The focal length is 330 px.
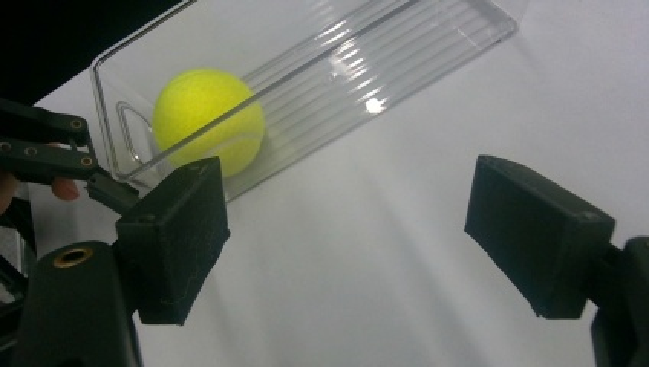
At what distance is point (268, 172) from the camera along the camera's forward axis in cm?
23.0

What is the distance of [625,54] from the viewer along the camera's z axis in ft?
0.65

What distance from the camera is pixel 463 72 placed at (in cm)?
22.1

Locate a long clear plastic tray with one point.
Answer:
[383, 69]

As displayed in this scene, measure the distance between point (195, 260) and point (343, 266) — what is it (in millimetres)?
126

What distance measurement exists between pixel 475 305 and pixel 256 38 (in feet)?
0.84

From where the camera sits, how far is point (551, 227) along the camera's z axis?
0.07 meters

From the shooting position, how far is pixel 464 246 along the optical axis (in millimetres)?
181

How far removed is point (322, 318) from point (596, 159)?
174 mm

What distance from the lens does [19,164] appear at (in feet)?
0.54

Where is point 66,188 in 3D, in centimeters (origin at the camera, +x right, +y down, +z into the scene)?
(-14.7, 0.3, 18.9)

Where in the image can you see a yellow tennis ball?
[208, 121]

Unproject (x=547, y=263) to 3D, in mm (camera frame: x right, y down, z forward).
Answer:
(49, 18, 72)

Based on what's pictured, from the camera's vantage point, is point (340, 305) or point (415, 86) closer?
point (340, 305)

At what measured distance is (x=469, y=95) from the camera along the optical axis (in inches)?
8.40

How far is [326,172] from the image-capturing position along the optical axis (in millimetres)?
220

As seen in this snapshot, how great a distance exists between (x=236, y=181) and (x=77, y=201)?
0.15m

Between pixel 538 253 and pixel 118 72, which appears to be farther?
pixel 118 72

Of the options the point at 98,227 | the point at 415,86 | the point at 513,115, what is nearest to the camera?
the point at 513,115
